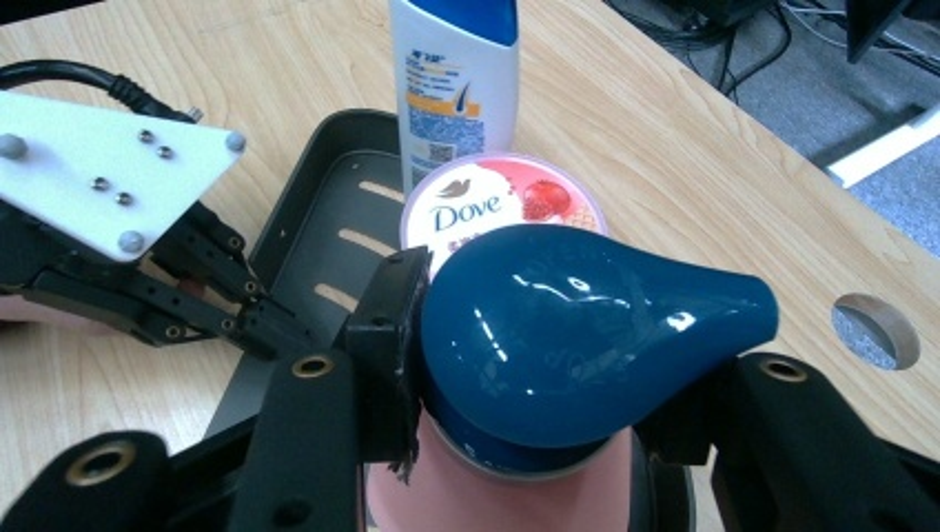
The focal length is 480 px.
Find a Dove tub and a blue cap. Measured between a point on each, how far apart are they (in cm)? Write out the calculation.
Dove tub: pixel (499, 205), depth ≈ 22.7 cm
Blue cap: pixel (588, 333), depth ≈ 7.2 cm
Offset in the image plane ≈ 3.9 cm
Depth offset = 22.7 - 7.2 = 15.5 cm
Total distance = √(offset in the image plane² + depth offset²) = √(3.9² + 15.5²) = 16.0 cm
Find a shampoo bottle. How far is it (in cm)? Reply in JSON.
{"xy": [455, 76], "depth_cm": 20.2}
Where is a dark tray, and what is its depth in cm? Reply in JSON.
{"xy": [333, 200], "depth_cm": 30.9}
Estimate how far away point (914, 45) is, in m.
1.53
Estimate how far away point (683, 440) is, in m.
0.08
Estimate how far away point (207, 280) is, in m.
0.22
